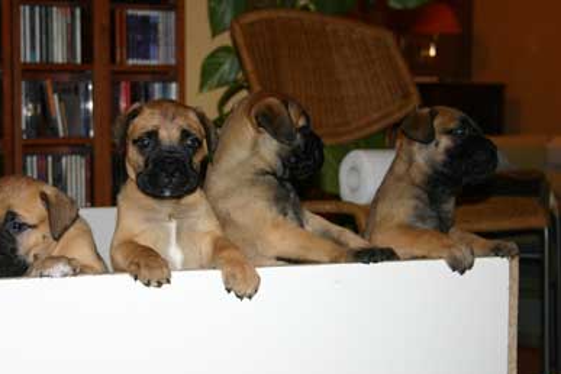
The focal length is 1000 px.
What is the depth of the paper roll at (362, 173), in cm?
314.6
